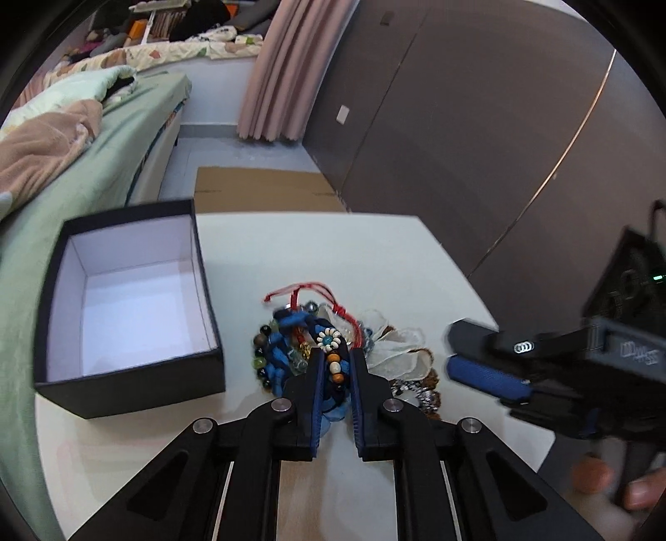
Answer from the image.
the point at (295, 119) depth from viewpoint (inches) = 52
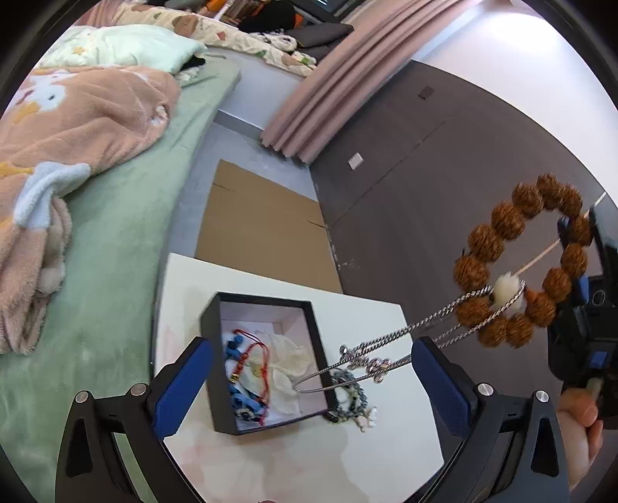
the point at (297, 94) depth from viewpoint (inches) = 45
